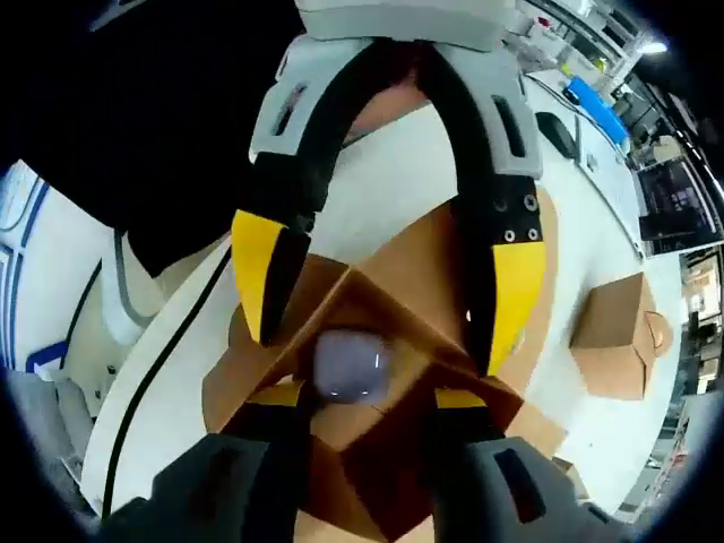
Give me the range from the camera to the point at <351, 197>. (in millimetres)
187 mm.

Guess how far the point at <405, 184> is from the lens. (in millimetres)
195 mm.

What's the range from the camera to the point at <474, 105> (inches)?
2.4 in.

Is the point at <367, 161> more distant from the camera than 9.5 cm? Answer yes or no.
Yes.

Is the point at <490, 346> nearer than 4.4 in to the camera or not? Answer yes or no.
Yes.

